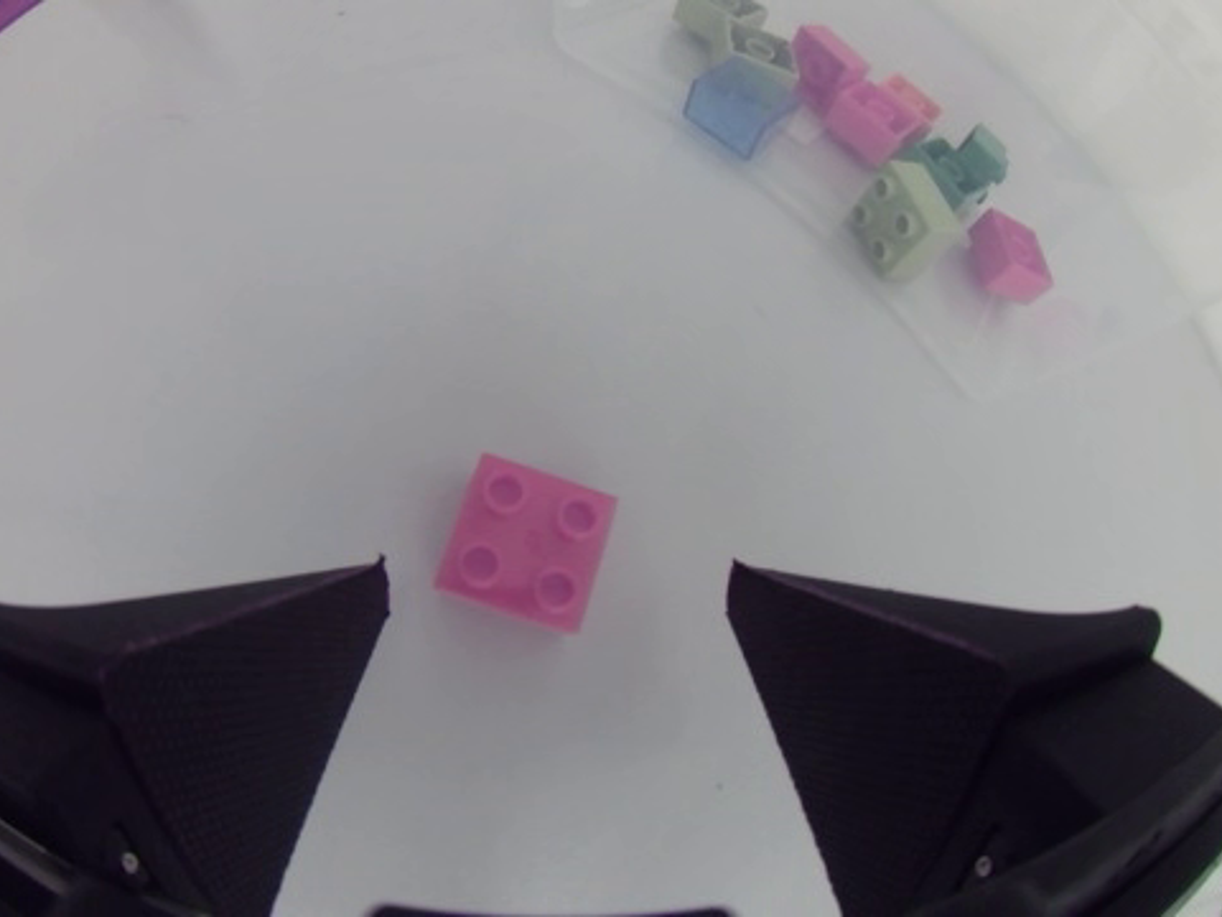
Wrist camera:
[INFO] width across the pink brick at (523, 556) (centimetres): 3.0
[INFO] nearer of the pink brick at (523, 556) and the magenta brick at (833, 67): pink brick
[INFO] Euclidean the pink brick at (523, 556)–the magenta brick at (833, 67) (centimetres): 23.0
